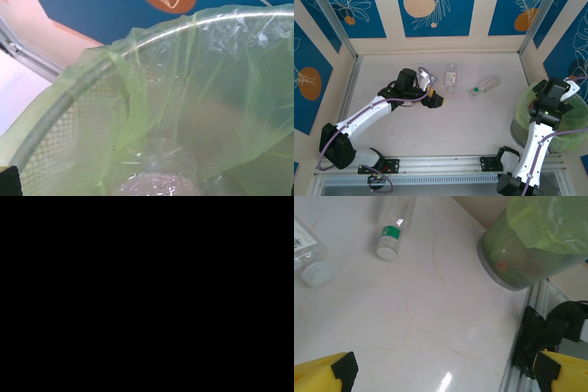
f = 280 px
Is the bin at x=267, y=19 left or right of the robot hand?
right
Compute the distance along the gripper's forward axis from the finger tips to the bin at x=267, y=19. Report lengths in cm. A rough figure will do. Just the number.
9
